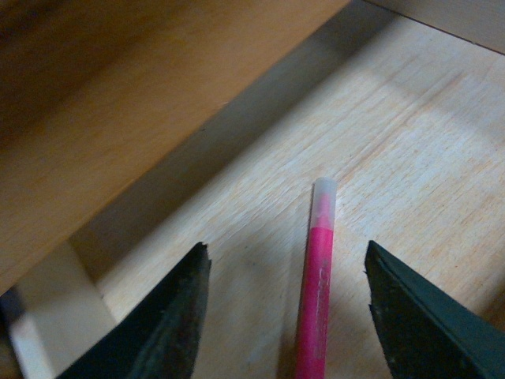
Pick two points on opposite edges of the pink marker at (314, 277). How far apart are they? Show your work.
Actual size ≈ 1.5 cm
Endpoints: (303, 277), (329, 279)
Apparent size = √((329 - 303)² + (279 - 277)²) = 26 px
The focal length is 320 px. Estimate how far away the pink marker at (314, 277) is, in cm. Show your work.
Distance = focal length · actual size / apparent size = 320 · 1.5 / 26 = 18.5 cm
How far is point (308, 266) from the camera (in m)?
0.188
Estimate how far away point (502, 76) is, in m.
0.218
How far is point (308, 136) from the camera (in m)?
0.245
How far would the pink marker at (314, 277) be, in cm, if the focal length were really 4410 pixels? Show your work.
Distance = focal length · actual size / apparent size = 4410 · 1.5 / 26 = 254.4 cm
